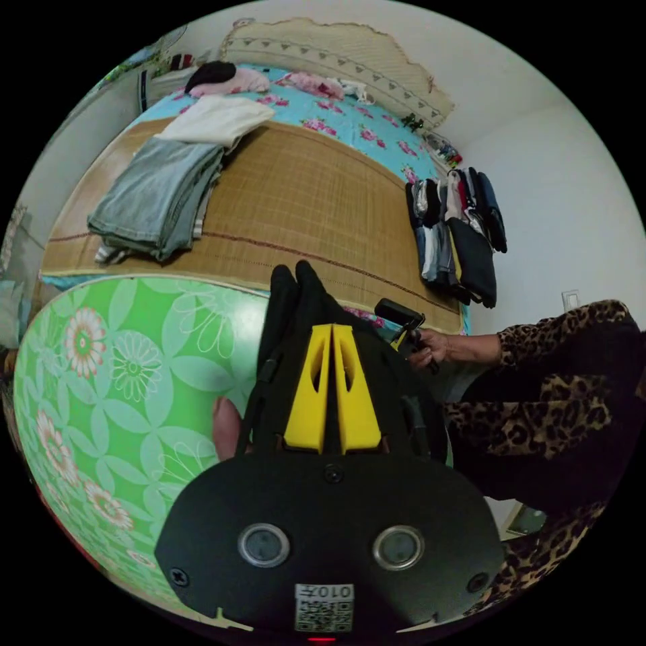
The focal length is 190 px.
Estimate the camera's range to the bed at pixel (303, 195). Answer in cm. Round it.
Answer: roughly 67 centimeters
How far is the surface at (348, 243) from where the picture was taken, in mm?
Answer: roughly 751 millimeters
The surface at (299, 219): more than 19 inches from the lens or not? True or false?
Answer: true
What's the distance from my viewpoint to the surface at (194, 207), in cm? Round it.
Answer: roughly 41 centimeters
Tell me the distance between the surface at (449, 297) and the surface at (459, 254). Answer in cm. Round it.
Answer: roughly 41 centimeters
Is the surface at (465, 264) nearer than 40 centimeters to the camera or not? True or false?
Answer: false
